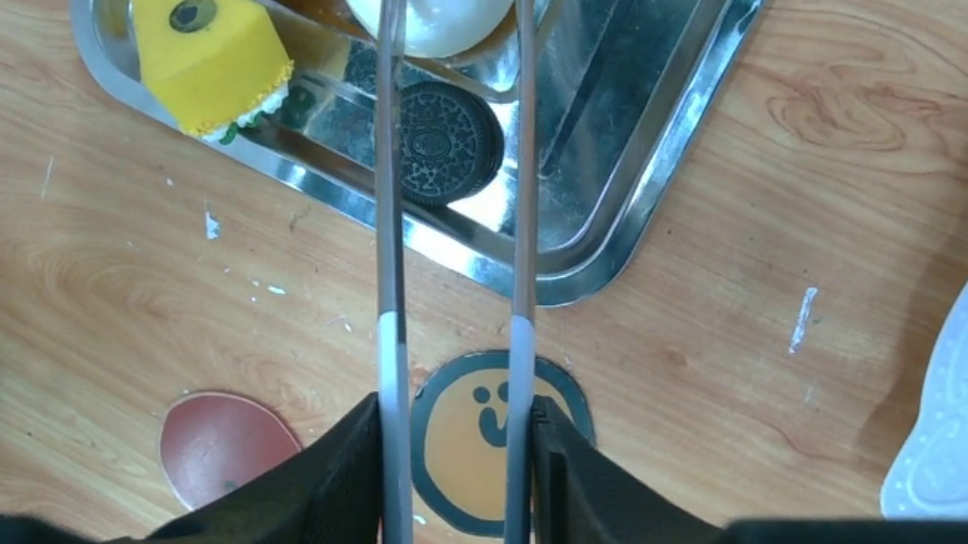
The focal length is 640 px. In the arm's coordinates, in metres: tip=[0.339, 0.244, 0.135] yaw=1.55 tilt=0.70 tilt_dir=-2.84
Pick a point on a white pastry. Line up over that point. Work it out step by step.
White pastry: pixel (436, 18)
Spot straight below the gripper: (548, 317)
Gap right in the picture ≈ -0.034 m
Gap up in the picture ≈ 0.107 m
Picture right, in the arm's axes = (cos(yaw), sin(yaw)) = (cos(1.55), sin(1.55)) = (0.021, 1.000)
Picture up, in the arm's axes = (-sin(yaw), cos(yaw)) = (-1.000, 0.021)
Move = gap right × picture right + gap up × picture up = -0.034 × (0.021, 1.000) + 0.107 × (-1.000, 0.021) = (-0.108, -0.032) m
Goal = tip + move = (0.339, 0.244) + (-0.108, -0.032) = (0.231, 0.212) m
Distance to move = √((-0.108)² + (-0.032)²) = 0.113 m
Lined up to begin with (within 0.02 m)? 0.113 ≥ 0.02, so no
